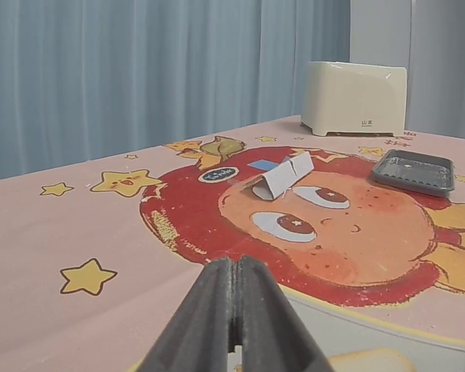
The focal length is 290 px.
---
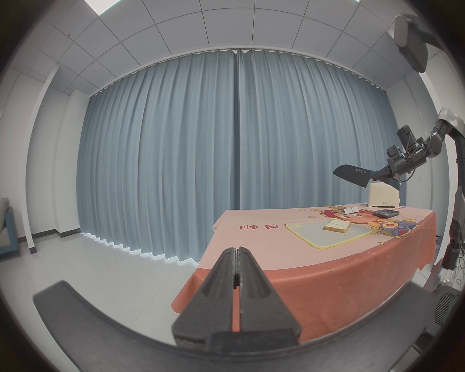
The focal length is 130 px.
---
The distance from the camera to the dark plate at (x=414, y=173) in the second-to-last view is 347 millimeters.
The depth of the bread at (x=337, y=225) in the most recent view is 327 millimeters.
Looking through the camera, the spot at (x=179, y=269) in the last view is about 1166 millimeters away.
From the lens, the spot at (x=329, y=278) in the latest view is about 151 millimeters away.
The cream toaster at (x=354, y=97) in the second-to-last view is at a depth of 569 millimeters.
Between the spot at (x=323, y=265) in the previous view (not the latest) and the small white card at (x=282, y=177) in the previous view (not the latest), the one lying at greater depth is the small white card at (x=282, y=177) in the previous view (not the latest).
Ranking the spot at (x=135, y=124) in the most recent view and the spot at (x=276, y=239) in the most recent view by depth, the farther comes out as the spot at (x=135, y=124) in the most recent view.
